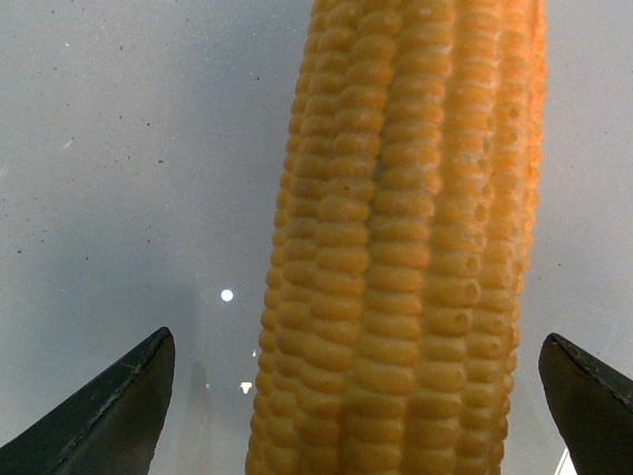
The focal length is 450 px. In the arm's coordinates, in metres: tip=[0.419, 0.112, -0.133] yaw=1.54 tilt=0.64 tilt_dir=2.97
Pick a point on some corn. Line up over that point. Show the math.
Corn: at (410, 254)
Going straight down, the gripper lands at: (354, 346)
Gap right in the image ≈ 0.001 m
Gap up in the image ≈ 0.018 m
Image right, in the arm's axes = (cos(yaw), sin(yaw)) = (cos(1.54), sin(1.54)) = (0.031, 1.000)
Image up, in the arm's axes = (-sin(yaw), cos(yaw)) = (-1.000, 0.031)
Move = gap right * image right + gap up * image up = 0.001 * (0.031, 1.000) + 0.018 * (-1.000, 0.031) = (-0.018, 0.002) m
Target = tip + move = (0.419, 0.112) + (-0.018, 0.002) = (0.401, 0.114) m
Distance to move = sqrt((-0.018)^2 + 0.002^2) = 0.018 m
Lined up before moving (within 0.02 m)? 0.018 < 0.02, so yes
